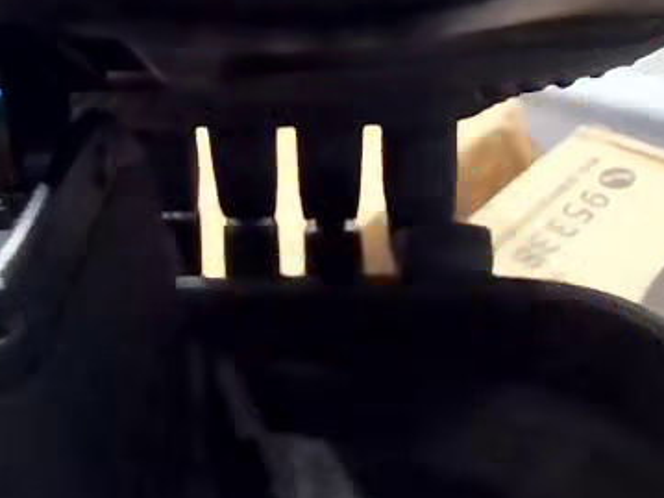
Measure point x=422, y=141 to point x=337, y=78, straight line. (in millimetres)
That's roughly 35 mm.
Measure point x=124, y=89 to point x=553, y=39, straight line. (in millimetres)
That's roughly 52 mm.
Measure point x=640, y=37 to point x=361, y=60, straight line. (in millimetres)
That's roughly 34 mm.
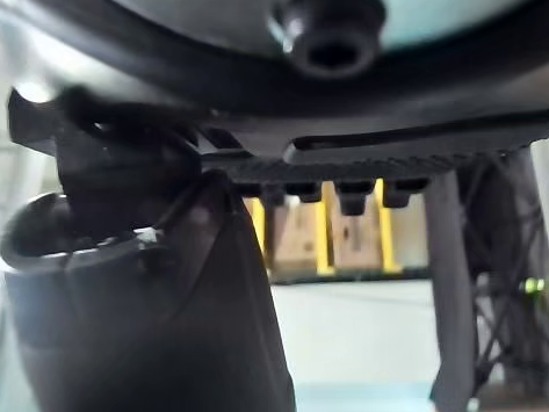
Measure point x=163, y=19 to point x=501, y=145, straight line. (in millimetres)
That's roughly 61 mm.
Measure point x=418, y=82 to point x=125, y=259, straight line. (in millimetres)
That's roughly 50 mm.
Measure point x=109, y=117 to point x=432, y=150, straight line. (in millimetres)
That's roughly 58 mm.
